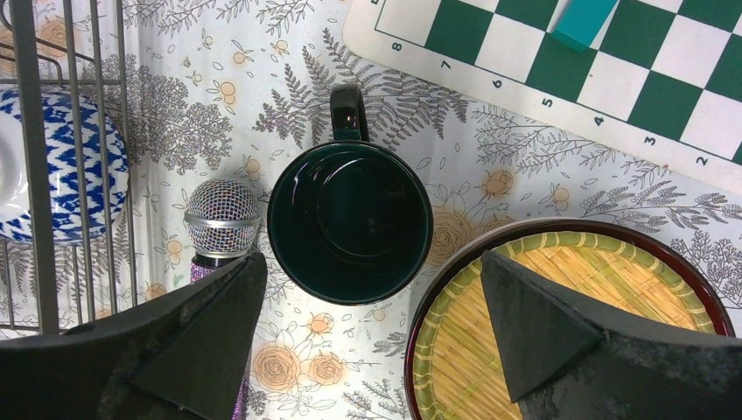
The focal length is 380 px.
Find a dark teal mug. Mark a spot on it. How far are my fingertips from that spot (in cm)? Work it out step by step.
Where the fingertips would meet: at (372, 261), depth ≈ 14.9 cm
Dark teal mug: at (348, 207), depth ≈ 28.0 cm
Forward = object depth - fingertip depth = 28.0 - 14.9 = 13.1 cm
Right of the fingertips ≈ -1.8 cm
Down from the fingertips ≈ -2.3 cm
Total distance = √(forward² + right² + down²) = √(13.1² + (-1.8)² + (-2.3)²) = 13.4 cm
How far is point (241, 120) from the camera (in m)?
0.285
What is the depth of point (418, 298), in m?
0.290
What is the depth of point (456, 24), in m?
0.260
